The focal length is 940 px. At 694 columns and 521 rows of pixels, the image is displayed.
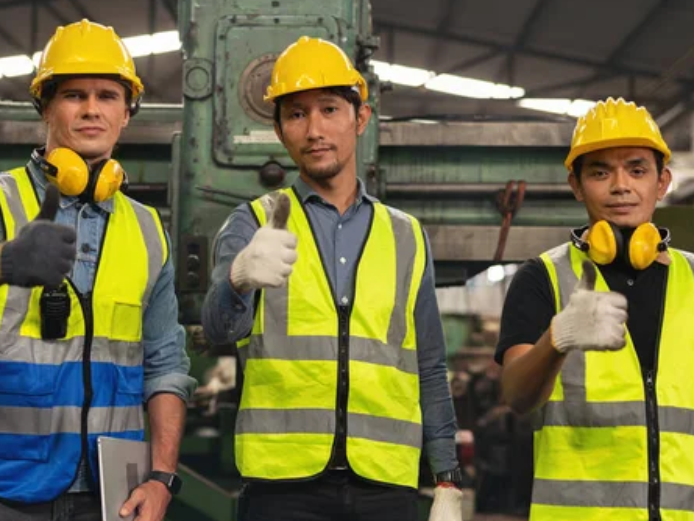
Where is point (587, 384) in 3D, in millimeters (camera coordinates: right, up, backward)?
(449, -232, -1773)

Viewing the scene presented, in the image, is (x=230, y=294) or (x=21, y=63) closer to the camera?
(x=230, y=294)

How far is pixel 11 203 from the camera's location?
5.47 ft

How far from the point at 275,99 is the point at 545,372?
788 mm

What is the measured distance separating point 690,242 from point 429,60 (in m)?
7.50

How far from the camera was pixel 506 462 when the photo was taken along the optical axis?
23.2 ft

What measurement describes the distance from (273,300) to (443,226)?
4.69 ft

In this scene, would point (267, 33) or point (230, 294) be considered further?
point (267, 33)

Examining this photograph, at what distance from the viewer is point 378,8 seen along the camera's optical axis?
32.0 ft

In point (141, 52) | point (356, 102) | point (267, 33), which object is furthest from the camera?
point (141, 52)

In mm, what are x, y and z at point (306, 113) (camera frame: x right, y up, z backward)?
(-83, 303, -1927)

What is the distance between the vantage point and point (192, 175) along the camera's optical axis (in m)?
2.90

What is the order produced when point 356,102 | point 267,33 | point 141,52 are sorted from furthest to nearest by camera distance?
point 141,52
point 267,33
point 356,102

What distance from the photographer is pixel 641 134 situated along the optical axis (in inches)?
72.7

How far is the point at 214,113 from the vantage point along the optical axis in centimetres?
289

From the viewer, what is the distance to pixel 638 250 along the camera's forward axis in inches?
69.4

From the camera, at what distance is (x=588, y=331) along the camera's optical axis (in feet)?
5.17

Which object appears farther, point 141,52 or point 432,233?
point 141,52

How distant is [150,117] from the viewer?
3.29m

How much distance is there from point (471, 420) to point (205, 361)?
3.13 m

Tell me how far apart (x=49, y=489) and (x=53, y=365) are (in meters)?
0.21

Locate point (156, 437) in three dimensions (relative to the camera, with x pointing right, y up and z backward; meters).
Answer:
(-0.36, -0.33, -1.76)

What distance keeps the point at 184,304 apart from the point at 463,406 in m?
4.98
